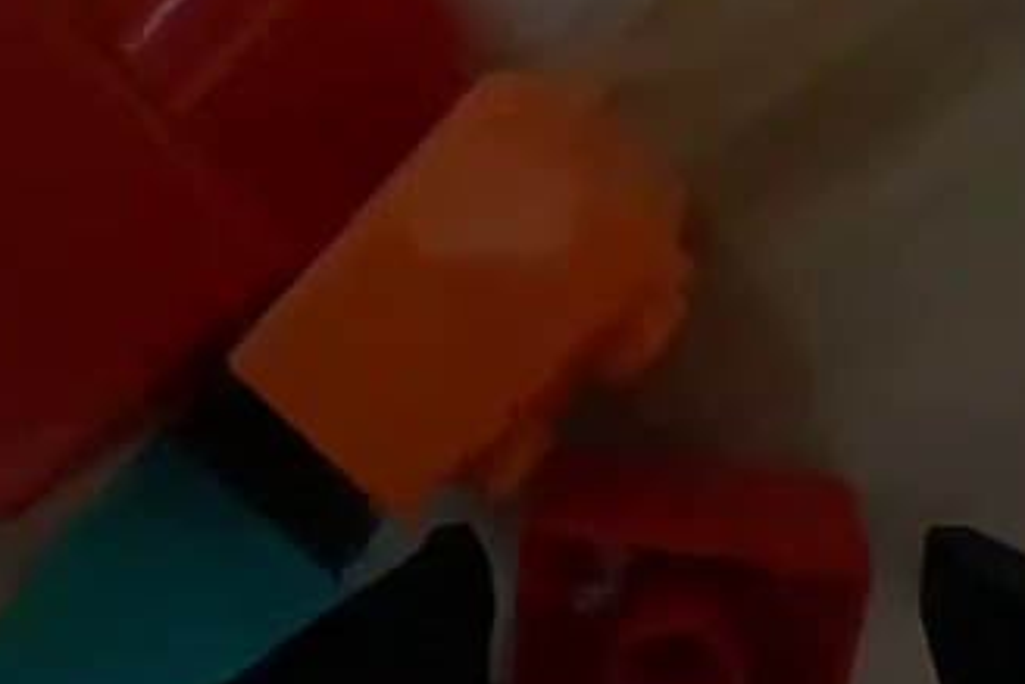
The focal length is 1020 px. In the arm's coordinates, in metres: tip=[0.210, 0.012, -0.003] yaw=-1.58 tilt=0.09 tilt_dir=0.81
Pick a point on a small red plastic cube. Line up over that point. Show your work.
Small red plastic cube: at (282, 20)
Spot straight below the gripper: (719, 566)
Gap right in the image ≈ -0.034 m
Gap up in the image ≈ 0.055 m
Image right, in the arm's axes = (cos(yaw), sin(yaw)) = (cos(-1.58), sin(-1.58)) = (-0.009, -1.000)
Image up, in the arm's axes = (-sin(yaw), cos(yaw)) = (1.000, -0.009)
Move = gap right * image right + gap up * image up = -0.034 * (-0.009, -1.000) + 0.055 * (1.000, -0.009) = (0.055, 0.034) m
New position = tip + move = (0.210, 0.012) + (0.055, 0.034) = (0.265, 0.046) m
Length of the move = sqrt(0.055^2 + 0.034^2) = 0.065 m
Lined up before the move (within 0.02 m)? 0.065 >= 0.02, so no
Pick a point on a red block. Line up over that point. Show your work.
Red block: at (692, 594)
Spot straight below the gripper: (719, 566)
Gap right in the image ≈ -0.003 m
Gap up in the image ≈ 0.005 m, after correcting for the viewing angle (in raw pixels, the point is below the landing spot)
Image right, in the arm's axes = (cos(yaw), sin(yaw)) = (cos(-1.58), sin(-1.58)) = (-0.009, -1.000)
Image up, in the arm's axes = (-sin(yaw), cos(yaw)) = (1.000, -0.009)
Move = gap right * image right + gap up * image up = -0.003 * (-0.009, -1.000) + 0.005 * (1.000, -0.009) = (0.005, 0.003) m
New position = tip + move = (0.210, 0.012) + (0.005, 0.003) = (0.215, 0.015) m
Length of the move = sqrt(0.005^2 + 0.003^2) = 0.006 m
Lined up before the move (within 0.02 m)? 0.006 < 0.02, so yes
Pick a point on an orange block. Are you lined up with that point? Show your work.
Orange block: at (489, 292)
Spot straight below the gripper: (719, 566)
Gap right in the image ≈ -0.018 m
Gap up in the image ≈ 0.035 m
Image right, in the arm's axes = (cos(yaw), sin(yaw)) = (cos(-1.58), sin(-1.58)) = (-0.009, -1.000)
Image up, in the arm's axes = (-sin(yaw), cos(yaw)) = (1.000, -0.009)
Move = gap right * image right + gap up * image up = -0.018 * (-0.009, -1.000) + 0.035 * (1.000, -0.009) = (0.035, 0.018) m
New position = tip + move = (0.210, 0.012) + (0.035, 0.018) = (0.245, 0.030) m
Length of the move = sqrt(0.035^2 + 0.018^2) = 0.039 m
Lined up (within 0.02 m)? 0.039 >= 0.02, so no
